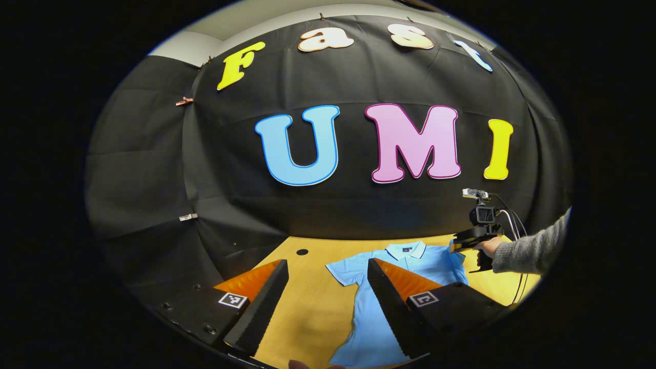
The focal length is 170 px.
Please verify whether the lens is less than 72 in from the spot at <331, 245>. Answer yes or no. Yes
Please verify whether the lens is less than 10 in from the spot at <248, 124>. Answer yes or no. No
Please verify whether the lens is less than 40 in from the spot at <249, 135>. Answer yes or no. Yes
